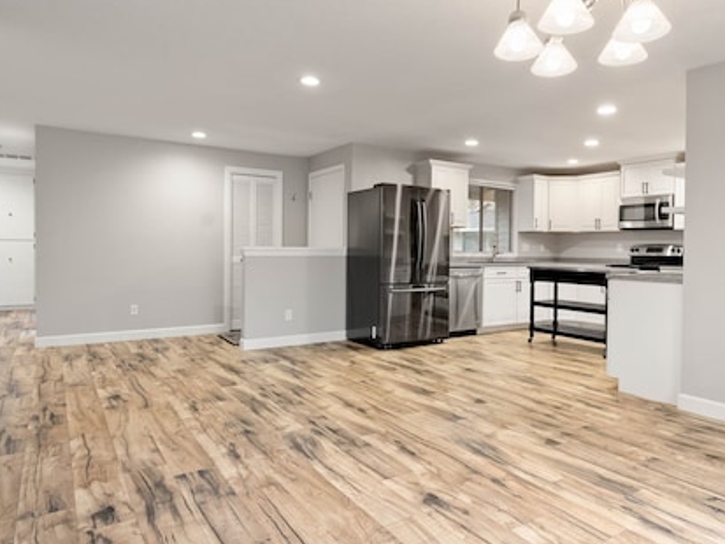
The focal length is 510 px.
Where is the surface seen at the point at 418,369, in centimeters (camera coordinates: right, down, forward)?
(54, 90, 471)

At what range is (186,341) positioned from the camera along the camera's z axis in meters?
6.34

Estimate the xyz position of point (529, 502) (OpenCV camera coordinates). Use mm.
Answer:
(730, 1000, 2155)

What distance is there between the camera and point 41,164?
601cm

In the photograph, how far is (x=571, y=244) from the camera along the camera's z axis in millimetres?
7830

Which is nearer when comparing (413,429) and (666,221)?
(413,429)

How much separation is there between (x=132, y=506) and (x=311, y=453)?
2.75 ft

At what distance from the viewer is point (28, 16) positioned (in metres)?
3.08

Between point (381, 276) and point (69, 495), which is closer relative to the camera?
point (69, 495)

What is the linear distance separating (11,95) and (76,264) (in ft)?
6.40

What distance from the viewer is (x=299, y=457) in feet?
9.11

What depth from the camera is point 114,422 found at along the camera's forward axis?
3.46 m

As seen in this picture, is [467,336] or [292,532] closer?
[292,532]

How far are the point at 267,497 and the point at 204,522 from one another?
278mm

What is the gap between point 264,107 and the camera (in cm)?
480

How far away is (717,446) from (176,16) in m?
3.84

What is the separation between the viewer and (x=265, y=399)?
3856mm

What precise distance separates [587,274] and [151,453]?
173 inches

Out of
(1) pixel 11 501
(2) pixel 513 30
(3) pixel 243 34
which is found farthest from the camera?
(3) pixel 243 34

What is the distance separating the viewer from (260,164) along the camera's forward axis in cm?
710

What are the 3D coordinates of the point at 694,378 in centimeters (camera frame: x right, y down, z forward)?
(225, 72, 318)

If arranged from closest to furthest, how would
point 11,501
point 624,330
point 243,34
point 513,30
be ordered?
point 513,30 → point 11,501 → point 243,34 → point 624,330

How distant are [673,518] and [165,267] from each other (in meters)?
6.01
